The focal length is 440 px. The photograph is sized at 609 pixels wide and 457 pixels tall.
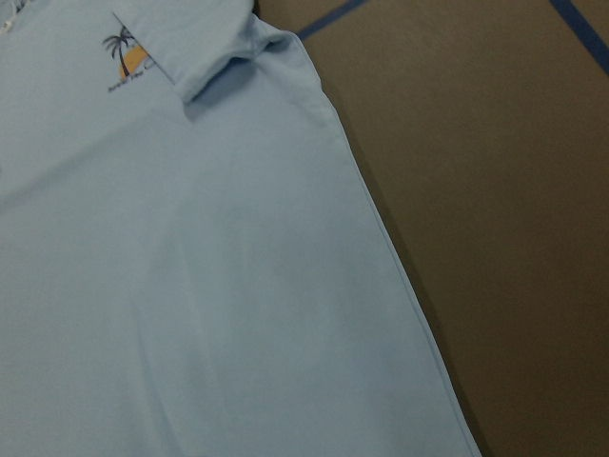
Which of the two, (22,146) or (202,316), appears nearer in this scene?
(202,316)

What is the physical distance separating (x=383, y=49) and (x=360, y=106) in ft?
0.15

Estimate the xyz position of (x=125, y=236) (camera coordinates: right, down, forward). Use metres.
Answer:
(-0.147, 0.008, 0.358)

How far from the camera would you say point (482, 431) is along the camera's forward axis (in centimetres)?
24.1

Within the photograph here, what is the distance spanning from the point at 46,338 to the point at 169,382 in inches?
5.01

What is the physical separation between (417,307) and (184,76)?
0.27m

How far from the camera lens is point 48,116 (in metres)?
0.43

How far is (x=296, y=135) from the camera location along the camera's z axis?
1.066ft

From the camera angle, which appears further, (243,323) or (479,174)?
(243,323)

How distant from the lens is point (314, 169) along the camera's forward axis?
12.31 inches

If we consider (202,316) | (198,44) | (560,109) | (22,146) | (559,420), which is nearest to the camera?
(559,420)

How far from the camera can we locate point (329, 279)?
0.29m

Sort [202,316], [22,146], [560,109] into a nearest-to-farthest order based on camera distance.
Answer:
[560,109]
[202,316]
[22,146]

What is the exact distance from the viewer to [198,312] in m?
0.32

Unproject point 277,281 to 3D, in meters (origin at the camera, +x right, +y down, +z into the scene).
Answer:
(-0.019, 0.037, 0.302)

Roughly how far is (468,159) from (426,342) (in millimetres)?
117

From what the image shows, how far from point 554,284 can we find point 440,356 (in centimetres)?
7.6

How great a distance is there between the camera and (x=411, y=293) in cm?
26.9

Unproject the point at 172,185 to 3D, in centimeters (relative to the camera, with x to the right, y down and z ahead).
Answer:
(-10.7, -3.4, 35.4)

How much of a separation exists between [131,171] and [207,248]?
0.11 m

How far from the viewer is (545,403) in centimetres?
23.4

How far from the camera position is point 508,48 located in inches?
11.32

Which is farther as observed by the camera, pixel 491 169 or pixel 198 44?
pixel 198 44
